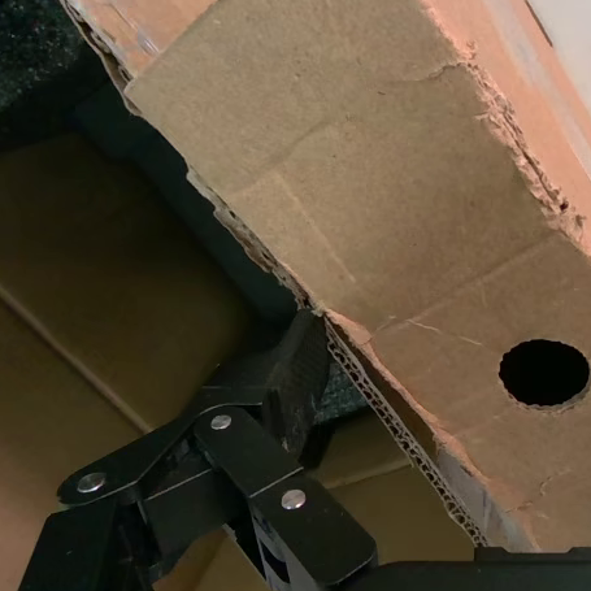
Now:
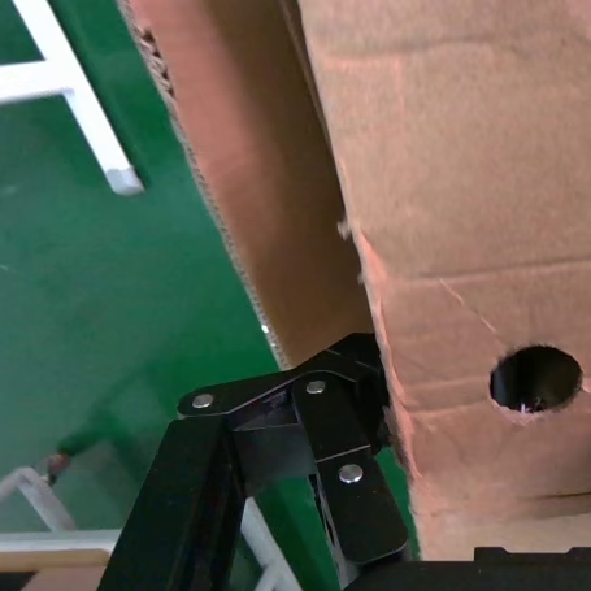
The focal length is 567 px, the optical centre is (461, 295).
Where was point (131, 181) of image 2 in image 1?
hidden
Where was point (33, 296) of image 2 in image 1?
hidden
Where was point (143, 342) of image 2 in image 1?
hidden
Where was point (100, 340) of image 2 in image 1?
hidden
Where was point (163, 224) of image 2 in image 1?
hidden
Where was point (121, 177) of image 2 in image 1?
hidden
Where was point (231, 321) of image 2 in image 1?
hidden
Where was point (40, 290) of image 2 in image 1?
hidden
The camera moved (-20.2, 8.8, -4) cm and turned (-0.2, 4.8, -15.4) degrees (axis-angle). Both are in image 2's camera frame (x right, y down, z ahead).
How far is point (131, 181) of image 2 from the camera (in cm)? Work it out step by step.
In image 1: hidden, so can't triangulate
Depth ≈ 108.6 cm
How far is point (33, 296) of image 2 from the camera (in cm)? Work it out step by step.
In image 1: hidden, so can't triangulate
Depth ≈ 139.2 cm
